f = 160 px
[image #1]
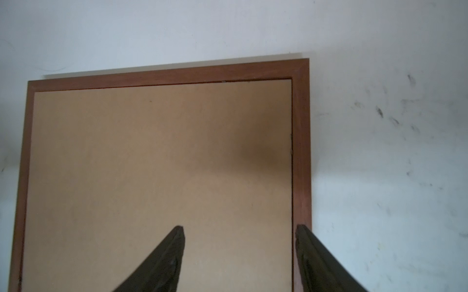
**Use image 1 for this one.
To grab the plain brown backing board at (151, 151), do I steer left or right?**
Left

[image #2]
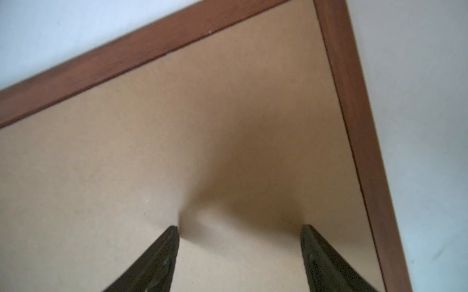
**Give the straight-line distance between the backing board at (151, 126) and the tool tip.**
7.7 centimeters

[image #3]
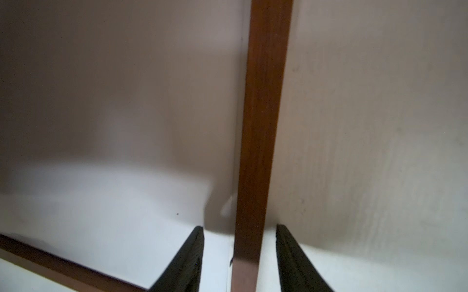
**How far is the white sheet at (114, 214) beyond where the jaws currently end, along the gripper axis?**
2.2 centimeters

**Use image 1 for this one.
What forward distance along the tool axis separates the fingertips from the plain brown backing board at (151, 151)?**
9.3 centimeters

